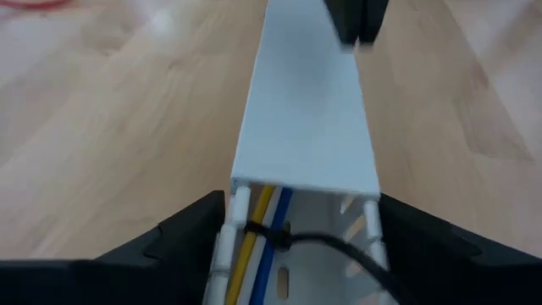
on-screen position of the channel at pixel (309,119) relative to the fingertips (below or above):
above
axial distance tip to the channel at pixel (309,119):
0.014 m
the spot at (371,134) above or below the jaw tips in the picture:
above
